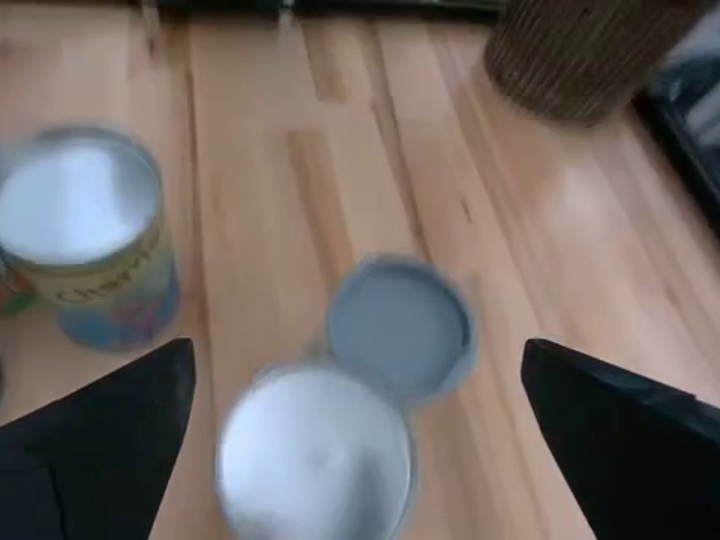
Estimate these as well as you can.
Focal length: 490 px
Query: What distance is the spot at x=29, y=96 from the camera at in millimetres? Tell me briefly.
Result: Looks like 314 mm.
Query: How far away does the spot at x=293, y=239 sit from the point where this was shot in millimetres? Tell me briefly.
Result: 310 mm, roughly.
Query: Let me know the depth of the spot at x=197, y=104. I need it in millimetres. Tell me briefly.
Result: Looks like 346 mm.
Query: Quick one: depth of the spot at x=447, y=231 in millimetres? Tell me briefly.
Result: Maybe 344 mm.
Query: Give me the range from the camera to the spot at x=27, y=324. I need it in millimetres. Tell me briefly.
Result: It's roughly 244 mm from the lens.
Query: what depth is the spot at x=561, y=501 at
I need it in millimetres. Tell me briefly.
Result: Approximately 272 mm.
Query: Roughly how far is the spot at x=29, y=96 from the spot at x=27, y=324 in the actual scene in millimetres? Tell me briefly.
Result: ~171 mm
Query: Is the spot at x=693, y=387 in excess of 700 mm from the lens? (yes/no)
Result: No
